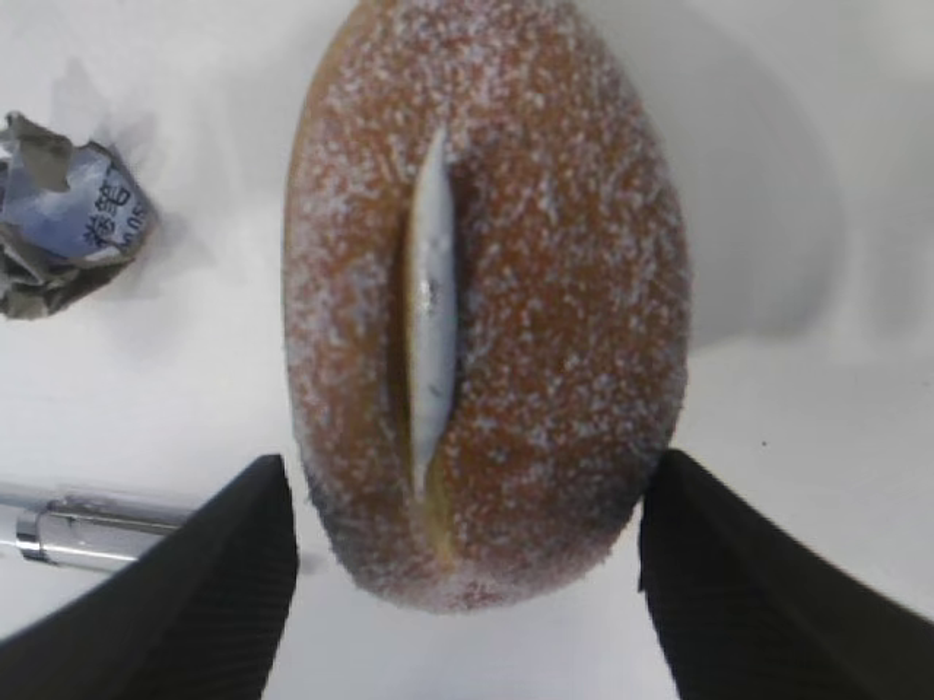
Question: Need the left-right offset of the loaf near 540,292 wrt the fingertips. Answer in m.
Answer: 0.010 m right

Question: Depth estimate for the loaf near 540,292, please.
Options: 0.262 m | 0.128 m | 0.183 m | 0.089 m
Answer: 0.089 m

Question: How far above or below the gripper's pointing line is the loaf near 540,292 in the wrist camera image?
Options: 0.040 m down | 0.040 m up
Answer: 0.040 m up

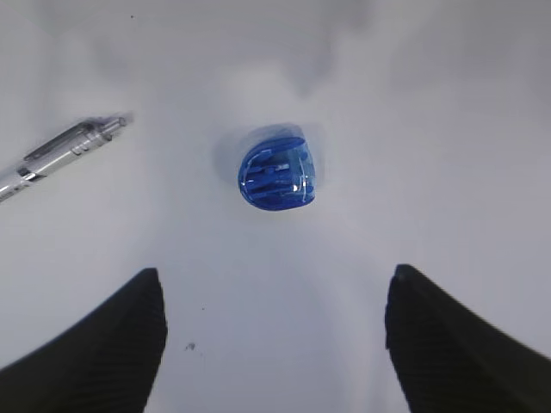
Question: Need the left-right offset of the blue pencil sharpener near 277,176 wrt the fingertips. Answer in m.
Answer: 0.004 m right

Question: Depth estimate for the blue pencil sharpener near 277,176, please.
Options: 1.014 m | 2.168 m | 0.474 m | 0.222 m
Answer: 0.222 m

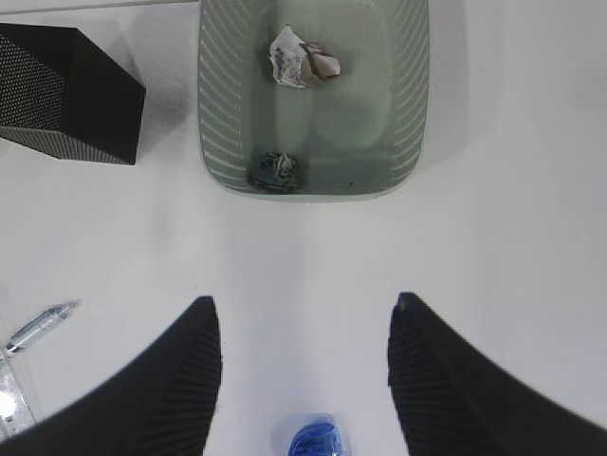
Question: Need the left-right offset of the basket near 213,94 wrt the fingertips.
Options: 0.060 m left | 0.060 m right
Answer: 0.060 m left

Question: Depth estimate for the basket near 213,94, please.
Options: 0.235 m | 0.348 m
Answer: 0.348 m

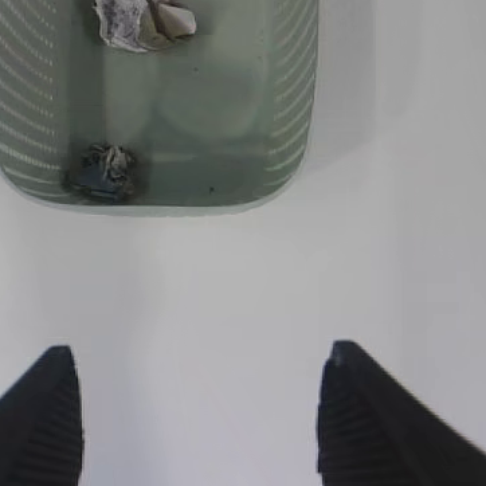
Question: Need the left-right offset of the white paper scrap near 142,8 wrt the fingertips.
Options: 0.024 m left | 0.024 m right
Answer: 0.024 m left

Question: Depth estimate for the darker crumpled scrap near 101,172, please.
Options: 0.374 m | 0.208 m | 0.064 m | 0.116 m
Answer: 0.374 m

